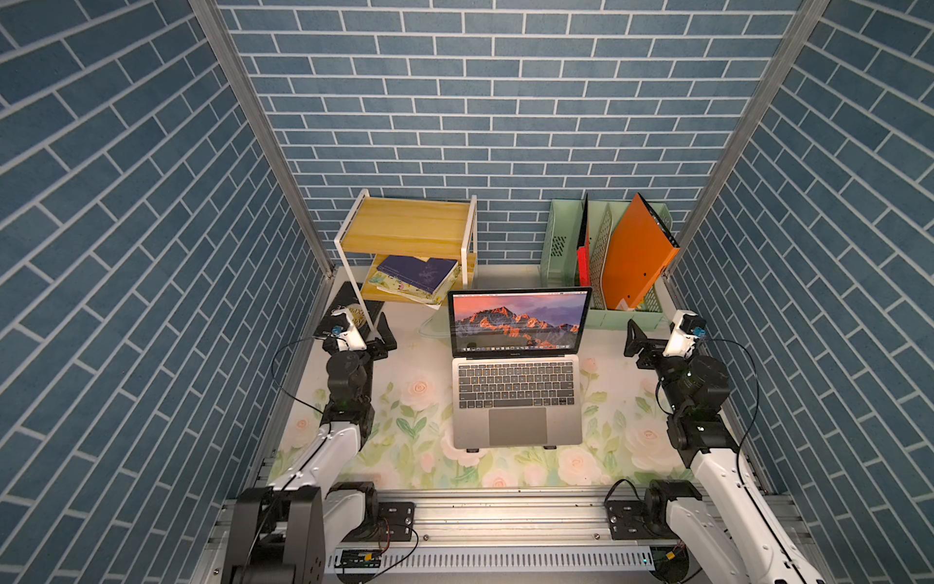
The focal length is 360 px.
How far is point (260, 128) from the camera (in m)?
0.878
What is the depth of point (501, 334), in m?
0.813
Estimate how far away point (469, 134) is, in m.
0.912
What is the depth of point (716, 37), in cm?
75.7
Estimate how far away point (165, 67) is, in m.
0.625
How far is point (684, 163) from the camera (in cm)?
98.8
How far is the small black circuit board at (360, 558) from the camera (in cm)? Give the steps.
Actual span ≈ 8.4 cm
Endpoints: (340, 558), (381, 558)
Apparent span = 381 − 340 = 41 px
Distance = focal length × actual span ÷ apparent span = 360 × 8.4 ÷ 41 = 73.8 cm
